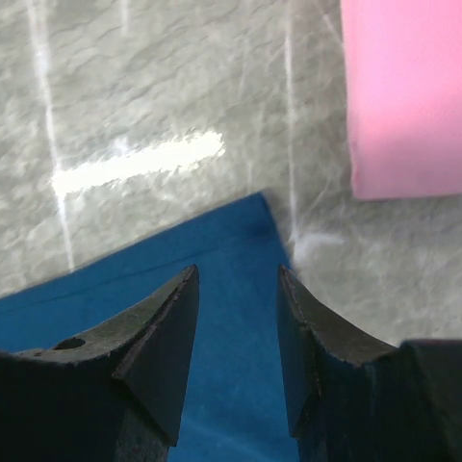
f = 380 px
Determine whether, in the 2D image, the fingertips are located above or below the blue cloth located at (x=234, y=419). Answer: The fingertips appear above the blue cloth located at (x=234, y=419) in the 2D image.
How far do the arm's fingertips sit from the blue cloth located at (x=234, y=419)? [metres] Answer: That's about 0.108 metres.
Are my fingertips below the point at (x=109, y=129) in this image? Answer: Yes.
